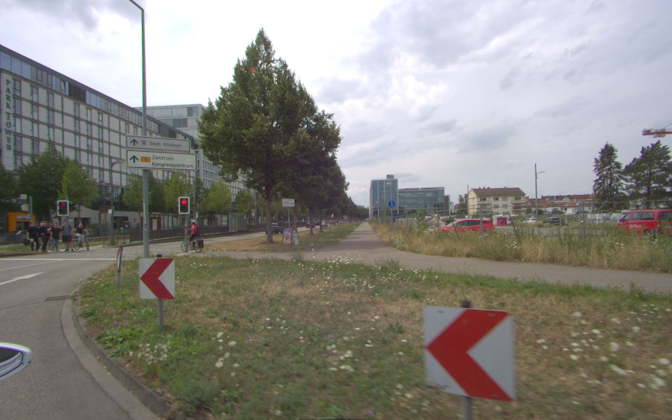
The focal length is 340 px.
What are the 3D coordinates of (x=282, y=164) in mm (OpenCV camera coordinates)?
(-3513, -2845, 22554)

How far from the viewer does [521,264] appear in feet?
37.5

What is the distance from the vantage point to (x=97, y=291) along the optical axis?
7.15m

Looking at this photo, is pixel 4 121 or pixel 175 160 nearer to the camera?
pixel 175 160

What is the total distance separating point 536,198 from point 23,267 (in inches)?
2217

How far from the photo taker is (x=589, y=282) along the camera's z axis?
8.29 meters

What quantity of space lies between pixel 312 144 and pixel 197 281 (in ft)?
46.7

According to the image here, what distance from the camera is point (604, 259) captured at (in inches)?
408

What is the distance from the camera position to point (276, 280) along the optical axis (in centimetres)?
922

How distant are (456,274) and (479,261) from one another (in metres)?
3.70

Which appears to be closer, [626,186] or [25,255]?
[25,255]

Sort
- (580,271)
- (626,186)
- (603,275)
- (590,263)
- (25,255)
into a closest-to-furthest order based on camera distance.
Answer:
(603,275) < (580,271) < (590,263) < (25,255) < (626,186)

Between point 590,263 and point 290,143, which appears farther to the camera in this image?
point 290,143

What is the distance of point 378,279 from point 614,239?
7509 millimetres

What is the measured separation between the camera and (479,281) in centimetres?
804

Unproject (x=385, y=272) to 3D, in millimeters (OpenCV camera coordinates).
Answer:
(1435, 1737, 9873)

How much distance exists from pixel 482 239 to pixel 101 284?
1267cm

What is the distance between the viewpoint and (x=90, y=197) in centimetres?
3782

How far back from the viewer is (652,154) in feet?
243

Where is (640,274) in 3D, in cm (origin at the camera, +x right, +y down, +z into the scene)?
(806, 163, 908)

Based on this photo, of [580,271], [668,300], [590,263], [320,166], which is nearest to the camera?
[668,300]

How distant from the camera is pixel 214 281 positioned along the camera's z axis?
8.99 m

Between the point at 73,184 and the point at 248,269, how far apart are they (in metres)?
35.6
